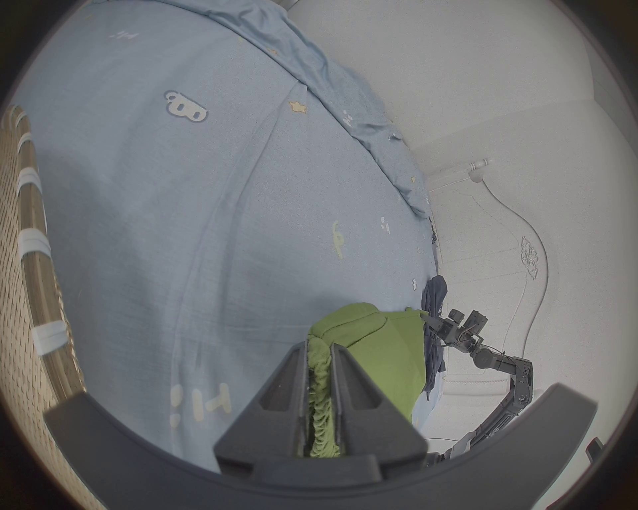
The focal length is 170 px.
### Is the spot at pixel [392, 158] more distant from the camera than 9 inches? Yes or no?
yes

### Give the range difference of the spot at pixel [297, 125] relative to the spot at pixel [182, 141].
Just about 4.7 inches.

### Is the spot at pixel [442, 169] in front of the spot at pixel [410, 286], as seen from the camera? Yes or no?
no

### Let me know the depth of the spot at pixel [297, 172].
Estimated at 8.0 inches.

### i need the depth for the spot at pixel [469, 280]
The spot at pixel [469, 280] sits about 29.4 inches away.

